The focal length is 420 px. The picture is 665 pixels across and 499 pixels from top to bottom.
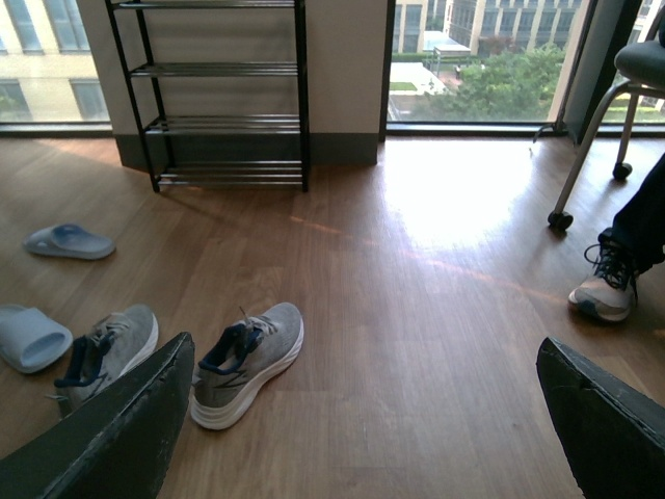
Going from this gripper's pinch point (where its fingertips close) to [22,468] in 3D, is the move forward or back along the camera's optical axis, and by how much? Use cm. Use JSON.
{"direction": "back", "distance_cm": 4.2}

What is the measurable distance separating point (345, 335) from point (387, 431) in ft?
0.696

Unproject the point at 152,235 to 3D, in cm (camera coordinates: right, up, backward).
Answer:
(-48.7, 5.1, -111.2)

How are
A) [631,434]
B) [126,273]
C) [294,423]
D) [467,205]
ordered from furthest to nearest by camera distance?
1. [467,205]
2. [126,273]
3. [294,423]
4. [631,434]

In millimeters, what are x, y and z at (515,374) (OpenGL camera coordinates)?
(323, -212, -725)

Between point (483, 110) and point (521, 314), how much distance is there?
4.504 ft

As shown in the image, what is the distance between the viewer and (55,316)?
85.0 centimetres

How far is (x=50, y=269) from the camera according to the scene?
98.7 centimetres

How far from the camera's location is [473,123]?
1931 millimetres

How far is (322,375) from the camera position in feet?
2.368

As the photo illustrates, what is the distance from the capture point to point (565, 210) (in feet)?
4.035

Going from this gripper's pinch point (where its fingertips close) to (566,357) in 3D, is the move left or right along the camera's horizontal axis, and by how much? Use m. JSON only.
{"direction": "right", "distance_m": 0.042}

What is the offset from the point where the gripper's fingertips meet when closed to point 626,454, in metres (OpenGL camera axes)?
(0.044, -0.013, 0.028)

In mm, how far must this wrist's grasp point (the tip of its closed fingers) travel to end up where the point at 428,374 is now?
671

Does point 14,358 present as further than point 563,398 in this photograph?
Yes

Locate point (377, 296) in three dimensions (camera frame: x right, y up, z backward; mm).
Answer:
(97, -91, -897)

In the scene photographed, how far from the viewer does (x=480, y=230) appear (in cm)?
114.0

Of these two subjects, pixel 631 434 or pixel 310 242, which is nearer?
pixel 631 434

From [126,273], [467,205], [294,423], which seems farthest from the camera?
[467,205]

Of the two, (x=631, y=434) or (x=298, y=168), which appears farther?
(x=298, y=168)

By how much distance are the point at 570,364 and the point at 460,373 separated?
690 millimetres

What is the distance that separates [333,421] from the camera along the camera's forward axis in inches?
25.60

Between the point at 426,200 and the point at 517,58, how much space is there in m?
0.994

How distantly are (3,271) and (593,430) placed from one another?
122.9 centimetres

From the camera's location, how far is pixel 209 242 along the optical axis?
108.2 cm

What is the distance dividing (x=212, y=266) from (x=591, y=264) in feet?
3.016

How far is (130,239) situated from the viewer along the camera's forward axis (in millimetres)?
1097
